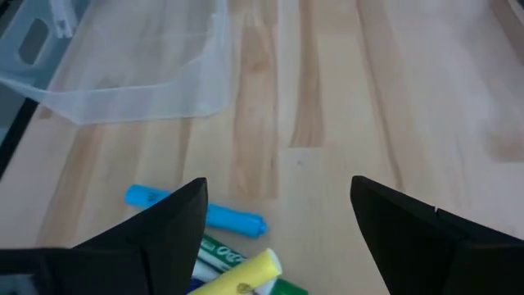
Q1. Tell me whether the blue marker seen at (242, 222) is above or below the gripper axis in the wrist view, and how far.
A. down 0.071 m B. up 0.071 m
A1. A

Q2. Is the blue marker seen at (242, 222) leftward or rightward of the gripper?
A. right B. left
A2. B

Q3. Distance the end effector must still advance to draw even with the blue marker seen at (242, 222)?
A. 0.037 m B. 0.018 m C. 0.075 m D. 0.009 m
A3. C

